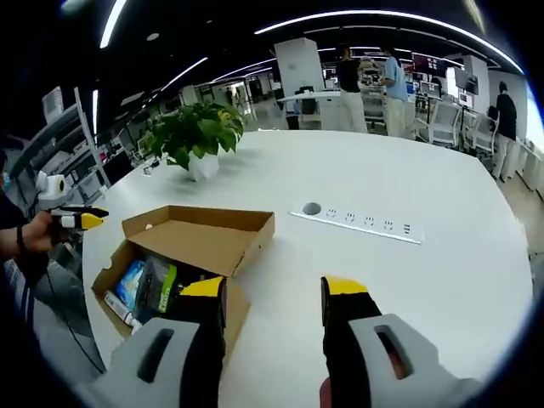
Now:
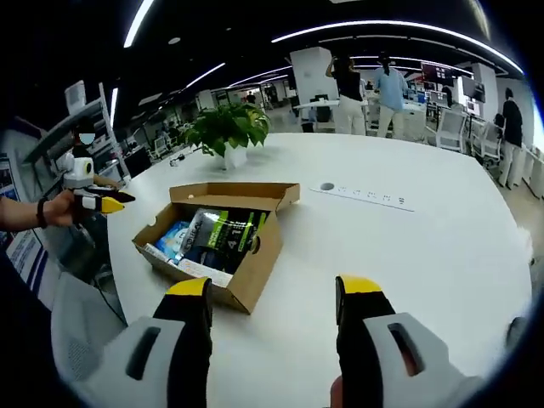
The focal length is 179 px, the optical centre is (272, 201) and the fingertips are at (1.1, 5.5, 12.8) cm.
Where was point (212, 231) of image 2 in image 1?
[162, 292]
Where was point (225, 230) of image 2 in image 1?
[176, 291]
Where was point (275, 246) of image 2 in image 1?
[242, 307]
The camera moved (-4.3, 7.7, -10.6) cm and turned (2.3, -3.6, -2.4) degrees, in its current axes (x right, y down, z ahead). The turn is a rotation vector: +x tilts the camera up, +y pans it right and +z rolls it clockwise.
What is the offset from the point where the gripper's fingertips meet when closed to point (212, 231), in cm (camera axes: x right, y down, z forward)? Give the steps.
Match in image 1: (162, 292)
Lens distortion: too large to triangulate
Depth by eye ≈ 30.5 cm
Right of the camera ≈ -10.7 cm
Down from the camera ≈ 5.5 cm
Offset = (right, down, depth) - fingertips = (-10.7, 5.5, 30.5) - (1.1, 5.5, 12.8) = (-11.8, 0.0, 17.7) cm
Between the fingers? no
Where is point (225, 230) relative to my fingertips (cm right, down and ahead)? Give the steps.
Match in image 1: (176, 291)
Lens distortion: too large to triangulate
Depth by eye ≈ 29.7 cm
Right of the camera ≈ -8.1 cm
Down from the camera ≈ 5.1 cm
Offset = (right, down, depth) - fingertips = (-8.1, 5.1, 29.7) - (1.1, 5.5, 12.8) = (-9.2, -0.4, 16.9) cm
Between the fingers? no
